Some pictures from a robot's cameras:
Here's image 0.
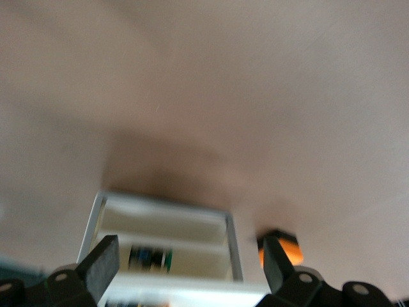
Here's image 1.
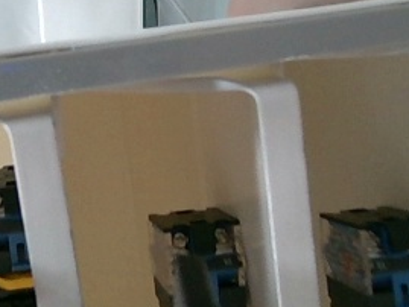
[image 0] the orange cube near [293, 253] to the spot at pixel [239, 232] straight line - 0.134 m
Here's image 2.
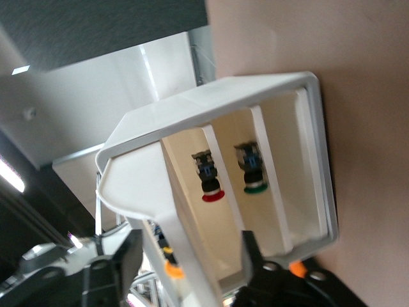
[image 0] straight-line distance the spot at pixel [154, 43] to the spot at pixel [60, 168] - 0.289 m
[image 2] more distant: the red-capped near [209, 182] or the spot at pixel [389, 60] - The red-capped near [209, 182]
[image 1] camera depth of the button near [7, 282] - 0.219 m
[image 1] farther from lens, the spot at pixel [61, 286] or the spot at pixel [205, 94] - The spot at pixel [205, 94]
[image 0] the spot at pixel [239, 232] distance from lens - 0.605 m
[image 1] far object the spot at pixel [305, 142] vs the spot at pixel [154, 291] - The spot at pixel [154, 291]
